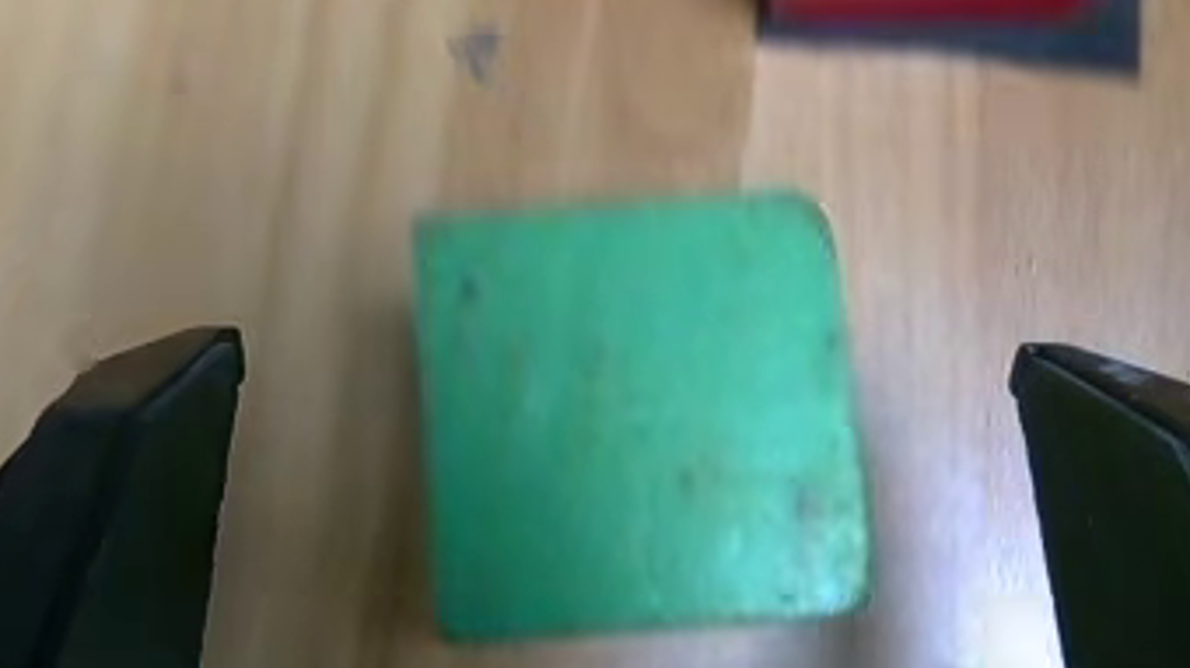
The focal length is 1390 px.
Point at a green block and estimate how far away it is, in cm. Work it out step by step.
Position in the image: (642, 407)
Endpoints: (421, 430), (854, 400)
Size in pixels = √((854 - 421)² + (430 - 400)²) = 434 px
Real size ≈ 3.7 cm
Depth = focal length × real size / size in pixels = 1390 × 3.7 / 434 = 11.9 cm
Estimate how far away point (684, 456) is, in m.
0.118
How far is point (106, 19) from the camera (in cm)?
17.3
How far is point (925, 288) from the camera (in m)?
0.160
